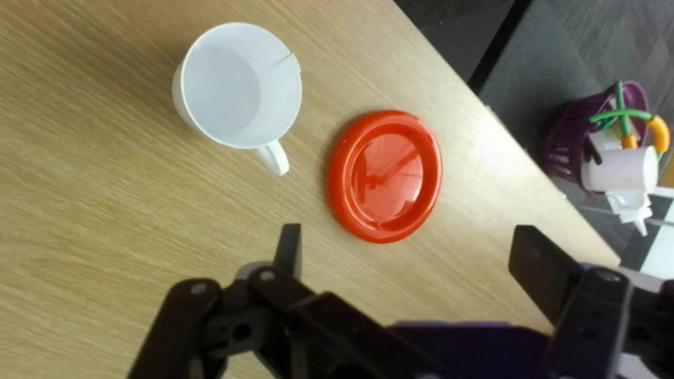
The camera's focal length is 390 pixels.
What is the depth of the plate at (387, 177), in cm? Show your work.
Physical size: about 13.0 cm
Opposite edges: (384, 110), (384, 243)
Apparent size = 243 - 110 = 133 px
Depth = focal length * physical size / apparent size = 390 * 13.0 / 133 = 38.1 cm
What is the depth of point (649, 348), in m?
0.114
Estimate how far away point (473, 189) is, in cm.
45.4
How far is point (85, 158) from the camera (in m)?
0.262
